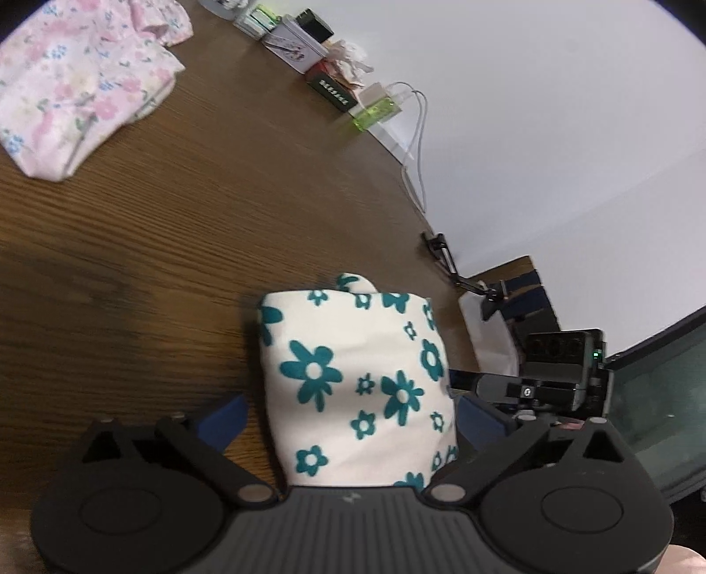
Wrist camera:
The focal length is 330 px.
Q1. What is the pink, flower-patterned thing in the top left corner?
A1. It is a piece of fabric with a floral print, lying on the table.

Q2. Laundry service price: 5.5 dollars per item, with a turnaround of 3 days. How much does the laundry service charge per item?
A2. The laundry service charges 5.5 dollars per item.

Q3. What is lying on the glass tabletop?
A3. The tabletop is brown wood rather than glass, and folded flowery cloths are among the things lying on it.

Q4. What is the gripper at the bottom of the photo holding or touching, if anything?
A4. A folded white cloth with teal flowers is between its open-looking fingers, but it isn't clear whether they are gripping it.

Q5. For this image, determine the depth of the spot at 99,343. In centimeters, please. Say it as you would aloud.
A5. ten centimetres

